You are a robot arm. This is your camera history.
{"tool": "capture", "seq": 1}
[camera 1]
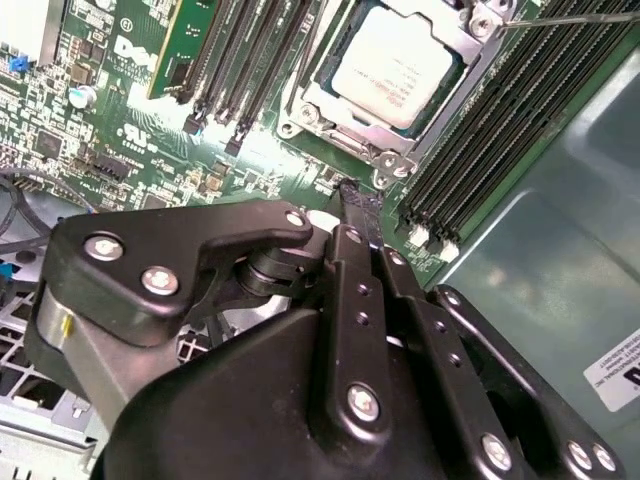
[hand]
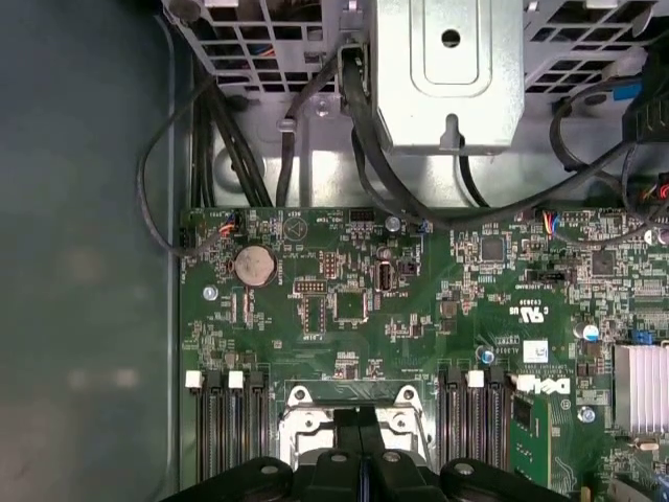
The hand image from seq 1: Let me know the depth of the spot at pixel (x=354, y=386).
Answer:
The spot at pixel (x=354, y=386) is at a depth of 21.4 centimetres.
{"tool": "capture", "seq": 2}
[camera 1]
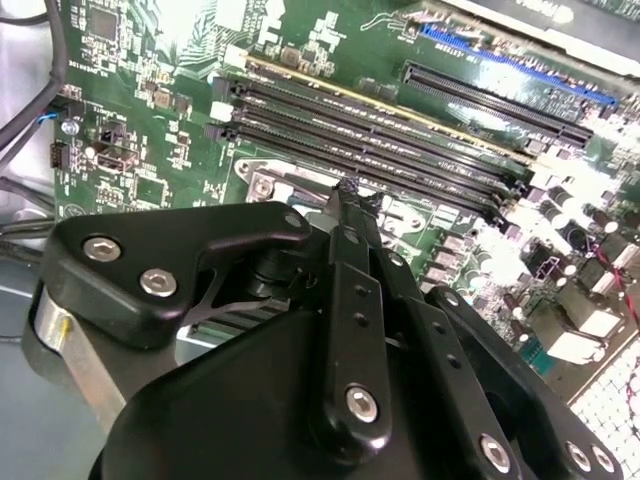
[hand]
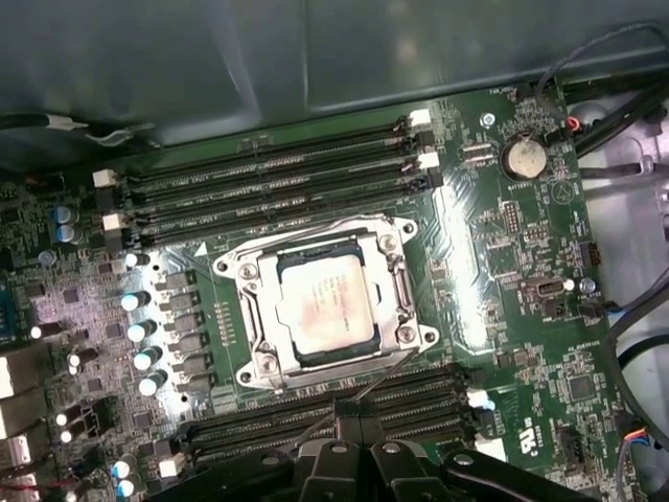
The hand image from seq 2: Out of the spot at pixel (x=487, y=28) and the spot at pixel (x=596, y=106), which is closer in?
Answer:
Of the spot at pixel (x=487, y=28) and the spot at pixel (x=596, y=106), the lower depth value goes to the spot at pixel (x=487, y=28).
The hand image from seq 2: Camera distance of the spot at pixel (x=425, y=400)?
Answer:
The depth at the spot at pixel (x=425, y=400) is 20.6 centimetres.
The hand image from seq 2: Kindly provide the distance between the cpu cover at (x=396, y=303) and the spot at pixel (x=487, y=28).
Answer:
A straight line from the cpu cover at (x=396, y=303) to the spot at pixel (x=487, y=28) would be 12.2 centimetres long.
